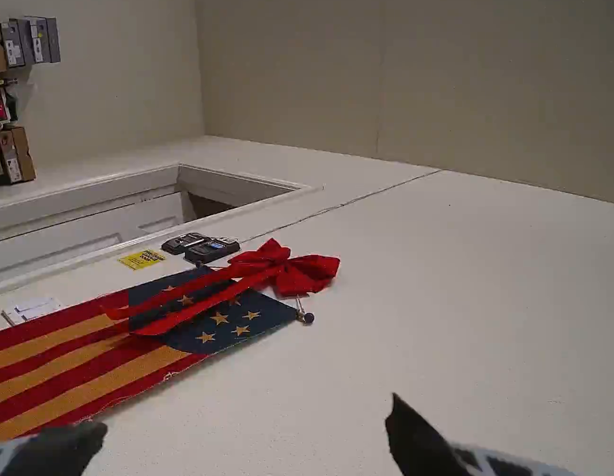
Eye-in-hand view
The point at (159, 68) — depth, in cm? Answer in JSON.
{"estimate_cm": 274.8}

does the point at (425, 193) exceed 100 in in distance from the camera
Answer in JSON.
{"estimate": false}

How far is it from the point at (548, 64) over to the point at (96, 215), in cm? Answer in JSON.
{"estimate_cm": 186.8}

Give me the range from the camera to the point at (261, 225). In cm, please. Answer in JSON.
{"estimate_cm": 139.1}

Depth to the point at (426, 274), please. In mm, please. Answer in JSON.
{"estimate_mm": 1086}

